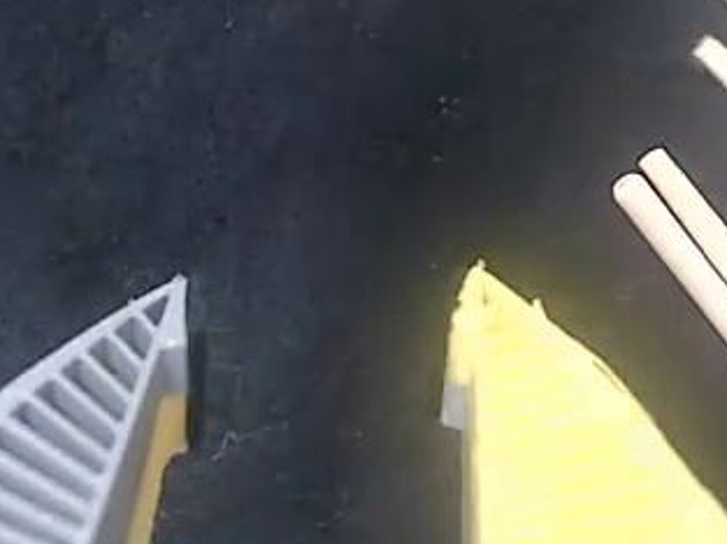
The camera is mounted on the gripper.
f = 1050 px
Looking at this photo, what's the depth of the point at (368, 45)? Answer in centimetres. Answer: Somewhere near 17.1 centimetres.
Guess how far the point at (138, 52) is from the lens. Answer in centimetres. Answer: The camera is 16.8 centimetres from the point at (138, 52).
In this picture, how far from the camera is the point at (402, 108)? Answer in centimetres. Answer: Looks like 17.3 centimetres.
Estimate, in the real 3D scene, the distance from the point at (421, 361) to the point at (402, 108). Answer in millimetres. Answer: Close to 43 millimetres.
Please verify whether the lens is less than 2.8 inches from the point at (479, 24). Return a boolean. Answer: false
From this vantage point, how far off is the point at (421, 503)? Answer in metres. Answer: It's 0.187 metres away.
